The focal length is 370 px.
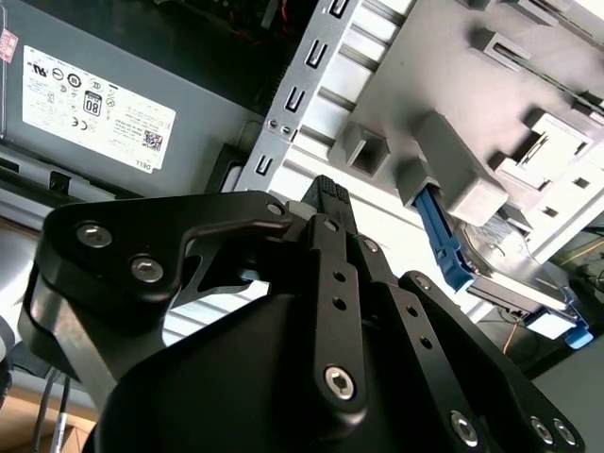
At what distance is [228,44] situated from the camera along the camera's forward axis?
0.908ft

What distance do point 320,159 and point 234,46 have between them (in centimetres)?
13.7

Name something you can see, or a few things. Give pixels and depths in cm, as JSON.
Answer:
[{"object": "flat silver-grey disk", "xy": [500, 260], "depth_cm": 27.4}]

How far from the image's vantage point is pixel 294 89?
170mm

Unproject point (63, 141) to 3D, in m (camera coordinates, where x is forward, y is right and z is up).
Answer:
(0.207, -0.133, 0.047)

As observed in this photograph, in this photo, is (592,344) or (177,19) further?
(592,344)

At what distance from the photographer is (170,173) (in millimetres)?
215

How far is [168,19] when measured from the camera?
255 millimetres

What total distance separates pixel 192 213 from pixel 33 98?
0.17m

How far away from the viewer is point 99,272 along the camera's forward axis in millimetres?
67

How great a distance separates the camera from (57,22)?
0.572 feet

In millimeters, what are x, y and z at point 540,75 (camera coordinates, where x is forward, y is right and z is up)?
(309, 201, 125)

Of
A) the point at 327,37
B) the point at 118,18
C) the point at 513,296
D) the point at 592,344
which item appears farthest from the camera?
the point at 592,344

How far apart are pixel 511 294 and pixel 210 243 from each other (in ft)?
0.78

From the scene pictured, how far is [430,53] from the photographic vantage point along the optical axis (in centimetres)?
31.0

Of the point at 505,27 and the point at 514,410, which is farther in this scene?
the point at 505,27

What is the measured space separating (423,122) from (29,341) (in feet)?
1.09

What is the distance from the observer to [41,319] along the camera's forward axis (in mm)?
78
